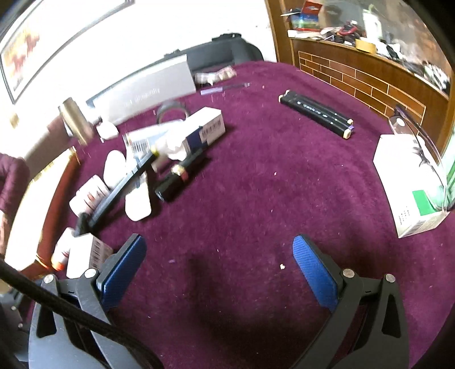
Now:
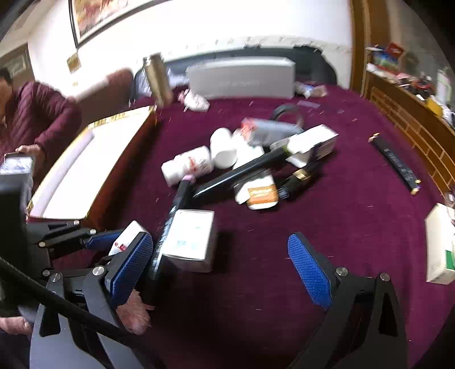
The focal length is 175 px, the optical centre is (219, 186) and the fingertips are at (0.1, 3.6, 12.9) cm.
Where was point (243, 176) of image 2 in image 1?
[122, 193]
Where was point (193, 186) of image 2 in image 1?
[90, 216]
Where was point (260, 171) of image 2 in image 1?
[136, 182]
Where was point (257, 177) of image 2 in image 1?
[136, 188]
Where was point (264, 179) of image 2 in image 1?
[140, 188]
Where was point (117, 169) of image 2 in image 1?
[51, 214]
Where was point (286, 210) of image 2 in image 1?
[168, 211]
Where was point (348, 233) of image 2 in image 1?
[241, 215]
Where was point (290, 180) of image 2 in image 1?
[169, 178]
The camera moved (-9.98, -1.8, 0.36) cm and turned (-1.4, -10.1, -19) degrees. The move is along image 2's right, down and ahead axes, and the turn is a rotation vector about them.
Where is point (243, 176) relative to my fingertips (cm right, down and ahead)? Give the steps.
Match in image 1: (122, 193)
Lens distortion: too large to triangulate
Depth ~ 18.8 cm
Right of the camera = (x - centre x) * depth / focal length = (243 - 219) * 18.8 / 175 = 2.6 cm
Down from the camera = (y - centre y) * depth / focal length = (176 - 186) * 18.8 / 175 = -1.1 cm
Offset = (right, down, depth) - fingertips = (2.6, -1.1, 18.8) - (0.1, 3.6, 12.9) = (2.5, -4.7, 5.9) cm
If I closed now, would that point be between the fingertips? no
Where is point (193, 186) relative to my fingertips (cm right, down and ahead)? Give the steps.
Match in image 1: (90, 216)
Lens distortion: too large to triangulate
Depth ~ 19.2 cm
Right of the camera = (x - centre x) * depth / focal length = (193 - 219) * 19.2 / 175 = -2.9 cm
Down from the camera = (y - centre y) * depth / focal length = (186 - 186) * 19.2 / 175 = 0.0 cm
Offset = (right, down, depth) - fingertips = (-2.9, 0.0, 19.2) - (0.1, 3.6, 12.9) = (-3.0, -3.6, 6.3) cm
If I closed now, would that point be between the fingertips? no
